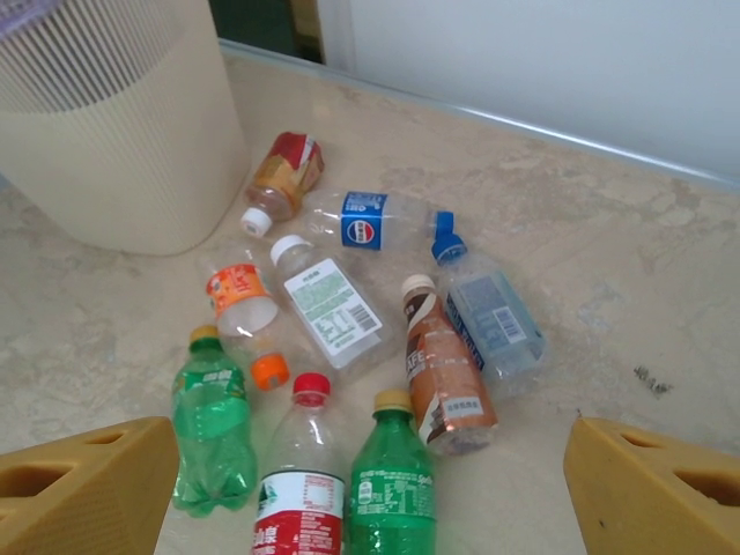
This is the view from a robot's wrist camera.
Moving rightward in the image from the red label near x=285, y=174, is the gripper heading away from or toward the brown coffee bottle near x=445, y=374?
toward
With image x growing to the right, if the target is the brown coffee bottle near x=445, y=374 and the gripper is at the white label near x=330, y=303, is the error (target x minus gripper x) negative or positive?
positive
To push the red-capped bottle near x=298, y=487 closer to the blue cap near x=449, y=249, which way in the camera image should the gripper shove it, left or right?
right
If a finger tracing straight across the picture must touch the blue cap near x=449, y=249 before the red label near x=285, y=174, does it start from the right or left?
right
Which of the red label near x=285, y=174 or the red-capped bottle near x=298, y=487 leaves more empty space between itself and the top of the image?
the red-capped bottle
